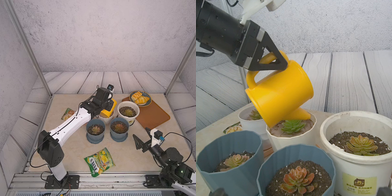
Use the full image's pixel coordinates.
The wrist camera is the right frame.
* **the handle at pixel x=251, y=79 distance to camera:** 300 mm.
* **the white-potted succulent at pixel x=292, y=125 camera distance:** 399 mm.
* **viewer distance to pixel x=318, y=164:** 311 mm.
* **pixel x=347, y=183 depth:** 291 mm.
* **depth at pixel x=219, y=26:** 233 mm.
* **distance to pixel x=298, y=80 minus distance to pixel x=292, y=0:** -360 mm.
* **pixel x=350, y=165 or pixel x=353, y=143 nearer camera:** Pixel x=350, y=165.
